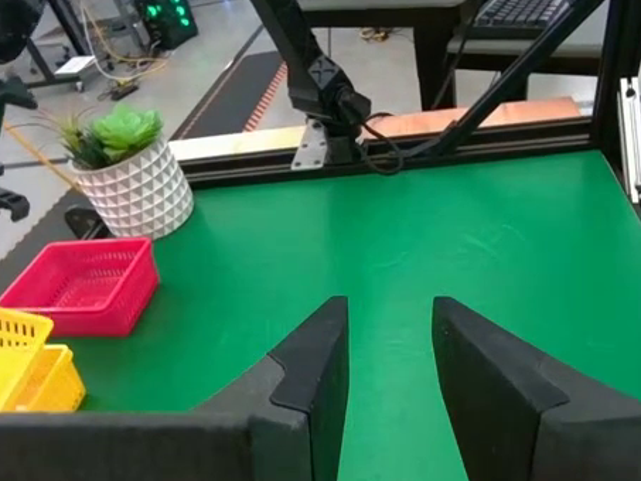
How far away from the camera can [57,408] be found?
1.445ft

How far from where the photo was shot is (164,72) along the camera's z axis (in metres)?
3.95

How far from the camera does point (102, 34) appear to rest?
4249 mm

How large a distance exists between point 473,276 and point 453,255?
0.04m

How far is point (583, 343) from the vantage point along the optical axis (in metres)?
0.39

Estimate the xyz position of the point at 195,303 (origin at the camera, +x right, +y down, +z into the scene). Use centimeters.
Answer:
(-14.6, 7.4, 55.2)

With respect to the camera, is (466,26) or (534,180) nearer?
(534,180)

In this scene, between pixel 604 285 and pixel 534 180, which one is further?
pixel 534 180

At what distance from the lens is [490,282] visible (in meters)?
0.47

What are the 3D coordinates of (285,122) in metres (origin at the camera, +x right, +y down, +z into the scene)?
(-0.204, -0.700, 2.733)

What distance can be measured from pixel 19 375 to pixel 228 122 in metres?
2.68

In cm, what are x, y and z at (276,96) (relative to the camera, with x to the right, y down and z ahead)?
(-28.6, -95.5, 306.5)

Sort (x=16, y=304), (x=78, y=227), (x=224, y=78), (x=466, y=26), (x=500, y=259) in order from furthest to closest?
(x=224, y=78)
(x=466, y=26)
(x=78, y=227)
(x=16, y=304)
(x=500, y=259)

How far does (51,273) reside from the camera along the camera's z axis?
1.981 feet

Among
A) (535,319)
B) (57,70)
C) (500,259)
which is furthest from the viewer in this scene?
(57,70)

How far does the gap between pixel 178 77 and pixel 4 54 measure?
3.73 meters

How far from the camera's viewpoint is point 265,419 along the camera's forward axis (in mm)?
42

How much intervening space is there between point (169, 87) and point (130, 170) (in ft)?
11.06

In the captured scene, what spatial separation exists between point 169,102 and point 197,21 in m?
2.07

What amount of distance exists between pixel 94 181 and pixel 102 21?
4.48 metres

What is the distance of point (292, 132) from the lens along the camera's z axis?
0.81 metres

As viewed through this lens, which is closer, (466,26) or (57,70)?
(466,26)

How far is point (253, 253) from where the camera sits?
0.60 m
